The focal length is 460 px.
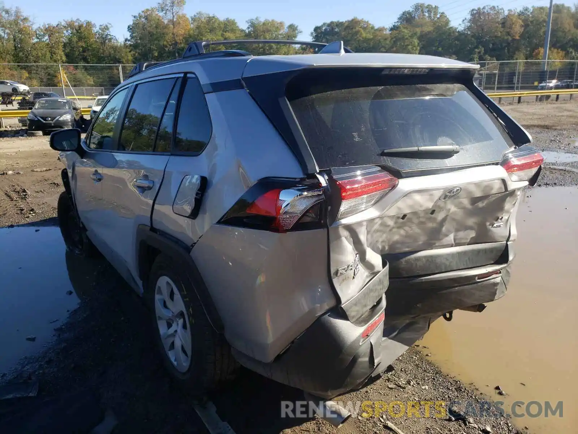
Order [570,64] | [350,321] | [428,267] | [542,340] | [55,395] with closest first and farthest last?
[350,321] < [428,267] < [55,395] < [542,340] < [570,64]

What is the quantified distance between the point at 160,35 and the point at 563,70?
51.8m

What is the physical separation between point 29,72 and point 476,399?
35.2m

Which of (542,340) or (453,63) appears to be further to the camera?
(542,340)

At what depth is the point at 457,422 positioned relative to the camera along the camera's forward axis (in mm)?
2592

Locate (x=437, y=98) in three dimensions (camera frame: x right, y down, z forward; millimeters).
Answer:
(843, -673, 2615)

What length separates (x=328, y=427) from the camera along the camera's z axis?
2.54 meters

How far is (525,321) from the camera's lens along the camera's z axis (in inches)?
143

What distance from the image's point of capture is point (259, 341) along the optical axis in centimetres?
210

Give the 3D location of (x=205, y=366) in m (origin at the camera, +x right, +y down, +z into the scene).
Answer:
(-0.44, 0.79, 2.44)

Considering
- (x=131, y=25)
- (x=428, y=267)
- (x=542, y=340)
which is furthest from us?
(x=131, y=25)

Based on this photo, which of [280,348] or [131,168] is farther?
[131,168]

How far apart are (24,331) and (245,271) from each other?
8.35ft

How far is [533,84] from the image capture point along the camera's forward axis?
34.5m

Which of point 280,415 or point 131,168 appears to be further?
point 131,168

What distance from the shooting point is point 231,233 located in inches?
83.2

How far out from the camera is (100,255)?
5.11m

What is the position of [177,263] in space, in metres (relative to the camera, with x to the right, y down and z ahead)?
(-0.59, 0.25, 2.46)

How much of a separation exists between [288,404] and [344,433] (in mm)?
369

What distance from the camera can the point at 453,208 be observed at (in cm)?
236

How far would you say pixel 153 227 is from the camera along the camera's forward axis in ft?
9.11

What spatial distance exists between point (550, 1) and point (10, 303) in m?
47.5

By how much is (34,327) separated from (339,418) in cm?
275
